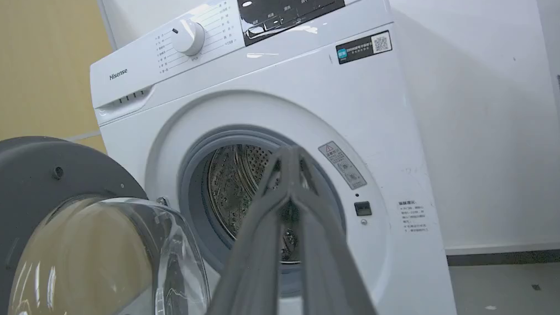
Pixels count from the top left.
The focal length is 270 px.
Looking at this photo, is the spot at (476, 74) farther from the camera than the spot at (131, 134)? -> yes
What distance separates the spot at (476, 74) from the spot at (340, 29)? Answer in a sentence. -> It comes to 0.576 meters.
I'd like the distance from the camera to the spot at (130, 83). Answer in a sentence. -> That's 0.527 meters.
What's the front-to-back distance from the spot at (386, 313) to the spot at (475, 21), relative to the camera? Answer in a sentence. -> It's 0.228 meters farther away.
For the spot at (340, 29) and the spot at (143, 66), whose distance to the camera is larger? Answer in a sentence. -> I think the spot at (143, 66).
